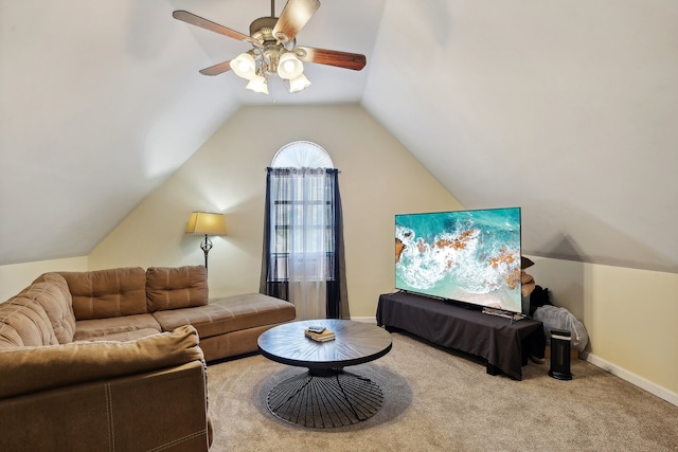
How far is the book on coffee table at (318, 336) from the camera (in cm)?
258.4
